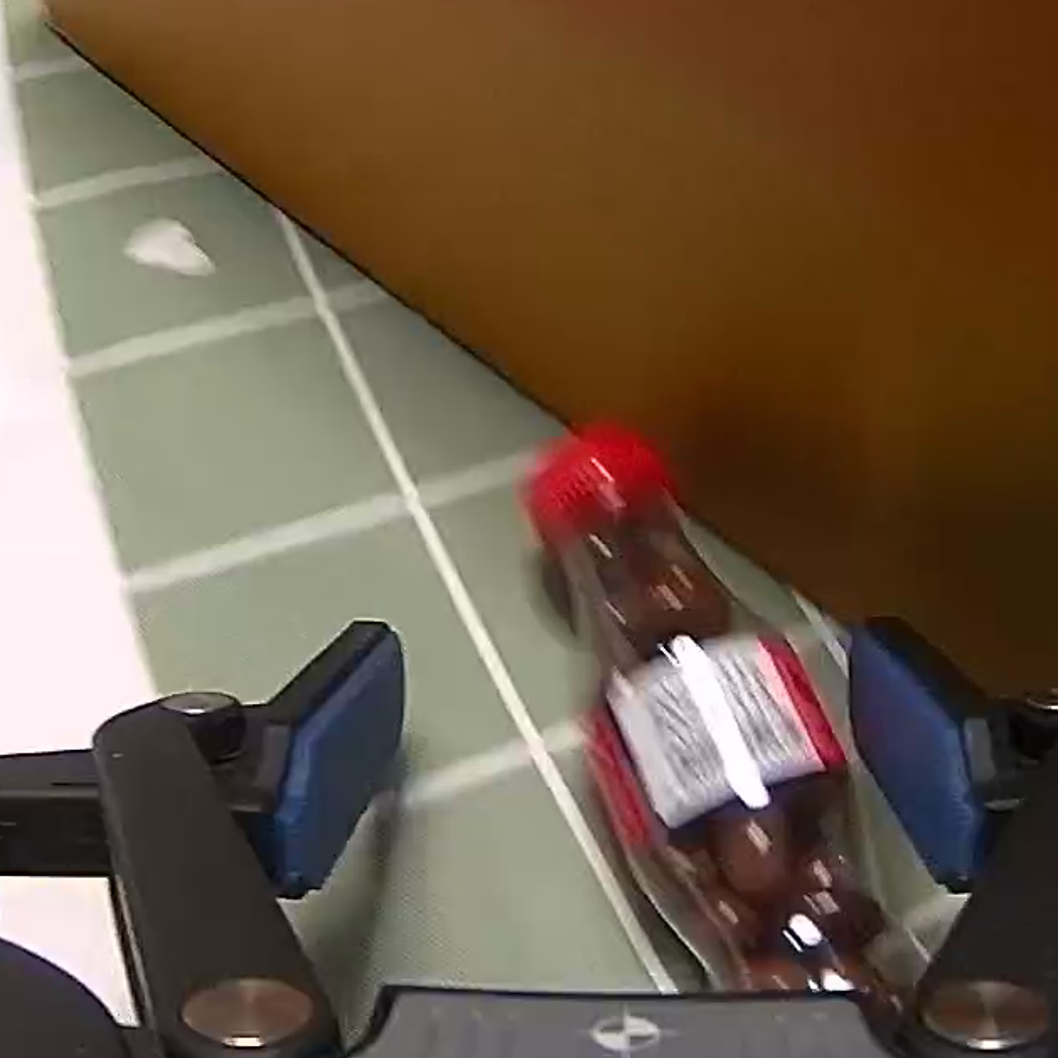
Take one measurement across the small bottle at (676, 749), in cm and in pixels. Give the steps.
True size ≈ 3.0 cm
Edge pixels: (596, 786), (812, 687)
Apparent size = √((812 − 596)² + (786 − 687)²) = 238 px
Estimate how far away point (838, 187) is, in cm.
15.1
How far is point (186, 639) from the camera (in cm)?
17.2
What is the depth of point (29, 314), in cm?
21.0
